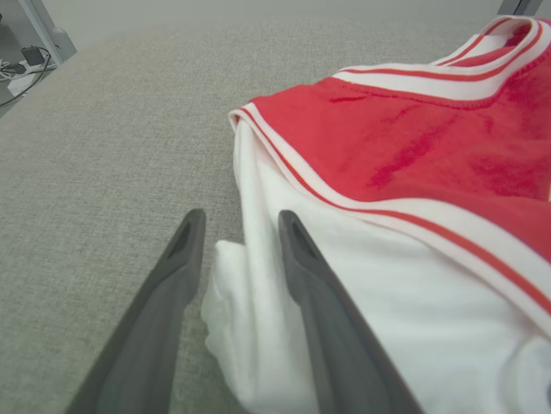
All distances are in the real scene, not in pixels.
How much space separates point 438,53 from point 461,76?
6.5cm

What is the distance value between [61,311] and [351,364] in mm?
123

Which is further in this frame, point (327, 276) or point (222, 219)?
point (222, 219)

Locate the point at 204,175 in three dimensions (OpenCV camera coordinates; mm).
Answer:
(-40, -18, 154)

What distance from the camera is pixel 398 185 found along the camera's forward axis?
0.429ft

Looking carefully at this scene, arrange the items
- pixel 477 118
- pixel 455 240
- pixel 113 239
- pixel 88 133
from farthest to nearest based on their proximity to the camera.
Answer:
pixel 88 133, pixel 477 118, pixel 113 239, pixel 455 240

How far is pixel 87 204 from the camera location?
5.81 inches

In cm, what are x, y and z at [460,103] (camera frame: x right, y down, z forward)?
(10.4, -5.8, 16.3)

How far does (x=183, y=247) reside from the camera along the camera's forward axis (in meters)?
0.085

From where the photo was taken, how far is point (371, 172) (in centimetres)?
14.0

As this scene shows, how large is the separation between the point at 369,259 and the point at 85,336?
119 mm

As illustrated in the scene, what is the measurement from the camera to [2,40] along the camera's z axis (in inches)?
47.51

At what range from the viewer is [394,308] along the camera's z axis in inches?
4.12

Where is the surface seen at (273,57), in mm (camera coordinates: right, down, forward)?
(-2, -124, 230)

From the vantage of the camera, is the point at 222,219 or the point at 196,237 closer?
the point at 196,237

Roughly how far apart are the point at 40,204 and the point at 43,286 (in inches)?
2.19

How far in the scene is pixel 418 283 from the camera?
0.106m

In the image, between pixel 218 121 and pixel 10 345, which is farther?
pixel 218 121

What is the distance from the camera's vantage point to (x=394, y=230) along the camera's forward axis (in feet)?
0.368

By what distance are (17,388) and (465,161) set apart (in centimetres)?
21.5

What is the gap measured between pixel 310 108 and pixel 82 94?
0.204 m

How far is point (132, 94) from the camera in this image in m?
0.213

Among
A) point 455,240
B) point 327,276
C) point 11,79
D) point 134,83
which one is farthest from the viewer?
point 11,79
